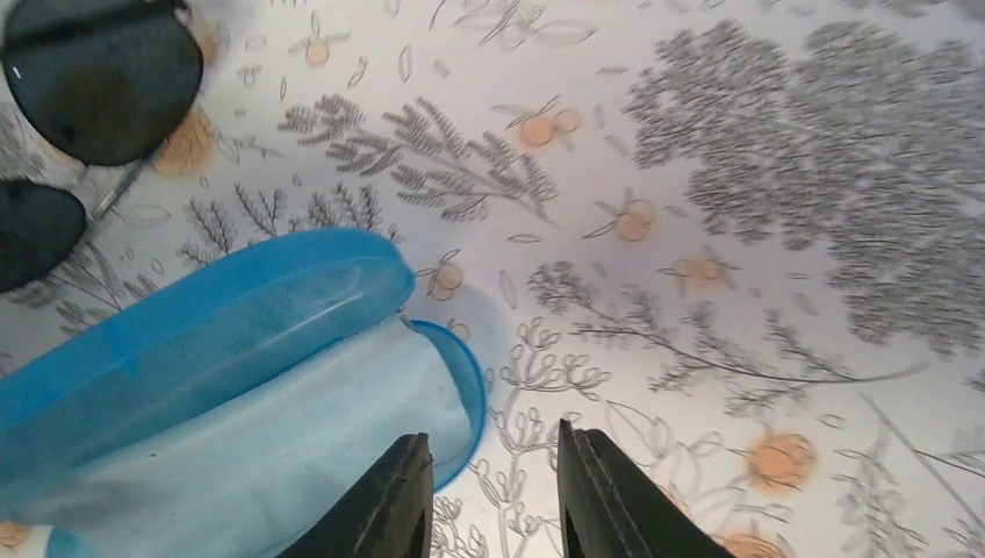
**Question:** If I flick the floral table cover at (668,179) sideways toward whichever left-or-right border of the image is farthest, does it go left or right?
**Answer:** Left

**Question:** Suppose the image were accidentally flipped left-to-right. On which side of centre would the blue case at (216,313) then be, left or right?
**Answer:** Right

